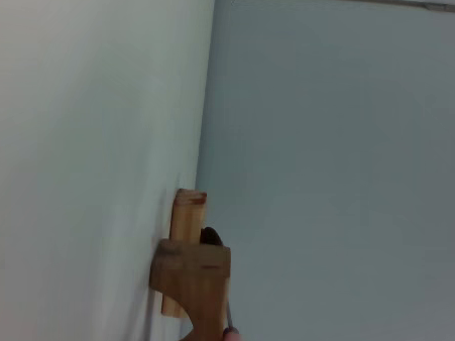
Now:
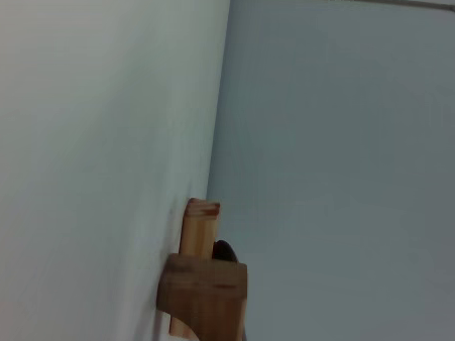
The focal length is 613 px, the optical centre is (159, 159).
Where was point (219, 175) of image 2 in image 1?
[207, 167]
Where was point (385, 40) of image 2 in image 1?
[364, 37]
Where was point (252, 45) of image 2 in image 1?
[238, 43]
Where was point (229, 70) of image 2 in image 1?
[216, 66]
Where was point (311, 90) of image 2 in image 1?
[294, 85]
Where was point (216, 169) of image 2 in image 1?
[204, 162]
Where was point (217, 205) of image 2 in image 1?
[204, 194]
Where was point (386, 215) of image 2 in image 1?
[367, 204]
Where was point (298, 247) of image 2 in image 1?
[283, 236]
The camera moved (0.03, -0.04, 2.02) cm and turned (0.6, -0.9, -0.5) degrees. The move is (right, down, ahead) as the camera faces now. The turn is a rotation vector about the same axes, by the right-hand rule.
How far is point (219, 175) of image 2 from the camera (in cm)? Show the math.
Same point in image 1: (207, 167)
Lens distortion: small
Without the rotation = (207, 167) rotated by (-0.6, 0.9, 0.5) degrees = (217, 174)
Parallax in x = 217 - 219 = -2 px, too small to triangulate
Depth by eye ≈ 52.4 cm
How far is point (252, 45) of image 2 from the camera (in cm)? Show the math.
Same point in image 1: (238, 43)
Lens distortion: small
Without the rotation = (238, 43) rotated by (-0.6, 0.9, 0.5) degrees = (249, 50)
Parallax in y = 50 - 45 = 5 px, too small to triangulate
Depth by eye ≈ 48.1 cm
